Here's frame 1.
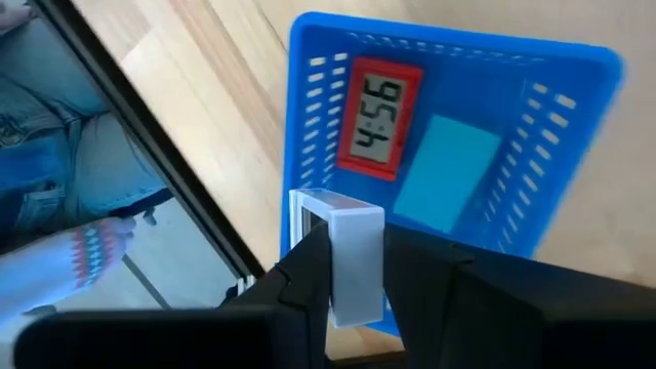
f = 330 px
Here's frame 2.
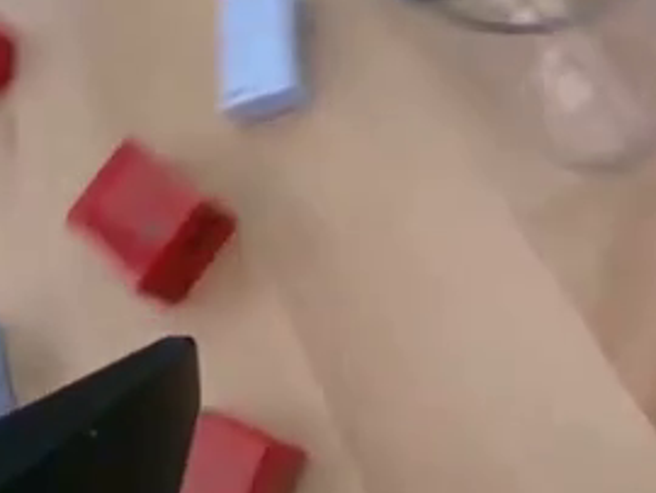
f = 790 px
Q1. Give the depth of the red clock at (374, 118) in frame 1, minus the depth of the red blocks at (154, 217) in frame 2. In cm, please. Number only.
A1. -12.7

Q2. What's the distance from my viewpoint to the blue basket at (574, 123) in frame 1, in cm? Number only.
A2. 11.6

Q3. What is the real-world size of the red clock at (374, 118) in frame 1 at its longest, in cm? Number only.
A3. 6.3

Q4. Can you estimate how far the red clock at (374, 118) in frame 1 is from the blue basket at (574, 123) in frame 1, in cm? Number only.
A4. 9.1

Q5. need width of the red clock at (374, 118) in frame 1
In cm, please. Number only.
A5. 3.5

